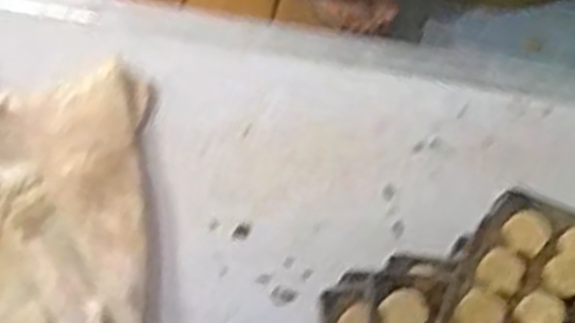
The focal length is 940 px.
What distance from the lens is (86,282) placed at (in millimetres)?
714

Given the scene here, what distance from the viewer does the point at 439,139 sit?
2.767 ft

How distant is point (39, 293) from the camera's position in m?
0.712

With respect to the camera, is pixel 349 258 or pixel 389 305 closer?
pixel 389 305

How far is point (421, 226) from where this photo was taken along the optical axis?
80.0 cm

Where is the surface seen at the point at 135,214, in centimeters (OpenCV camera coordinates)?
(-12.3, 4.3, 76.8)

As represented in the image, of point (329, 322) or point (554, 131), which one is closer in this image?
point (329, 322)

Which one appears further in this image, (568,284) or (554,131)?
(554,131)

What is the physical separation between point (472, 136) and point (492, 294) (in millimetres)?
186

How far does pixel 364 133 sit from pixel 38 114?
283 mm

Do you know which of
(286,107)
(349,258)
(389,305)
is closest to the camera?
(389,305)

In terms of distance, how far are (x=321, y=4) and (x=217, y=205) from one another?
3.134ft

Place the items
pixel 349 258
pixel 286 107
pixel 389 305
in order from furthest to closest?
pixel 286 107, pixel 349 258, pixel 389 305

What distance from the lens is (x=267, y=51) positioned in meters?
0.907

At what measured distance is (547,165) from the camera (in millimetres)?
823

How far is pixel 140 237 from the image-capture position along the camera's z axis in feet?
2.495

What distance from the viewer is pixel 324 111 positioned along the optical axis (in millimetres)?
867

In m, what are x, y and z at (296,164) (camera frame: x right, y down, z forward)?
(0.008, 0.003, 0.832)

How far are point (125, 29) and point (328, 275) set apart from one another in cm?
31.4

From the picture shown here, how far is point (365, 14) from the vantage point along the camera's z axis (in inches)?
67.70

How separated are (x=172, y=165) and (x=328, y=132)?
144 mm

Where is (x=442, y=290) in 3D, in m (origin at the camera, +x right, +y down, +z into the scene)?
(0.118, 0.098, 0.709)

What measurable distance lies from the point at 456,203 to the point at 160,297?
26.5 centimetres
